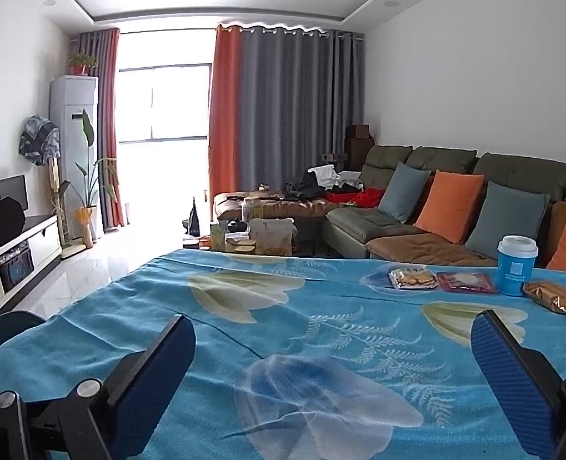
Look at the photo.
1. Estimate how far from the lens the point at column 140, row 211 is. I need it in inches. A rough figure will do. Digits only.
154
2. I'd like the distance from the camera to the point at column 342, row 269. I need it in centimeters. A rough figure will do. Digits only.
50
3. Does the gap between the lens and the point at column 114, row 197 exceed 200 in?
Nope
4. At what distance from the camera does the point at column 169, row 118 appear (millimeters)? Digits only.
3756
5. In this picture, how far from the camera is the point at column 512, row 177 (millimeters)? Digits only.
1542
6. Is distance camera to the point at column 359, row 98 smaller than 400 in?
Yep
